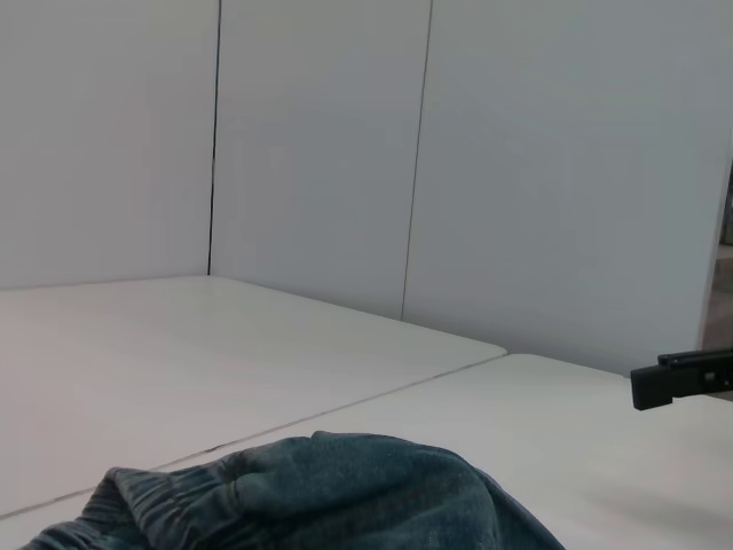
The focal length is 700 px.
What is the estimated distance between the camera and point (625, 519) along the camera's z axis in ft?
1.410

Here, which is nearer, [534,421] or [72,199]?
[534,421]

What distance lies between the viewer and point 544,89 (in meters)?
0.847

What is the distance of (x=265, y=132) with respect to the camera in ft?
3.575

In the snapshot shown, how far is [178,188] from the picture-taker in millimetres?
1100

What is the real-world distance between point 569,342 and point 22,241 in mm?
714

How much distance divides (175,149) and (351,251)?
1.066 ft

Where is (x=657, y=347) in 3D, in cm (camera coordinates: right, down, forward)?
(33.6, 7.7, 79.1)

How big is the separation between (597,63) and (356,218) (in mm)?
376

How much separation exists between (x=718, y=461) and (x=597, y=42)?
19.42 inches

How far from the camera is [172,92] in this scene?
1.069 metres

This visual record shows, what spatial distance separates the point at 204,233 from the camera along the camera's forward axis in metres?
1.152

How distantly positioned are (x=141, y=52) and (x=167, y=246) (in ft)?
0.952

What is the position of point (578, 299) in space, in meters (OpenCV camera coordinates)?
(0.263, 0.024, 0.836)

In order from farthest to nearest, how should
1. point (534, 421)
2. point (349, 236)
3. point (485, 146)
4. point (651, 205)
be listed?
point (349, 236)
point (485, 146)
point (651, 205)
point (534, 421)

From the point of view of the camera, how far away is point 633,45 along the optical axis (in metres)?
0.788

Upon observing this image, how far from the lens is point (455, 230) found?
92.2cm

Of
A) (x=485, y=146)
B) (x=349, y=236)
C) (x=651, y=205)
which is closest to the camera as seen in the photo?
(x=651, y=205)

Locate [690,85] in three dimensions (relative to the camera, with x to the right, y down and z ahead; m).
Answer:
(0.356, -0.209, 0.758)

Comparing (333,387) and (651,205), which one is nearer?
(333,387)

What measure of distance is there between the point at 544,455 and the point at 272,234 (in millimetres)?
667

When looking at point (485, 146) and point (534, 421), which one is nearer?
point (534, 421)

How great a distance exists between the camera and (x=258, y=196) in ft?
3.624
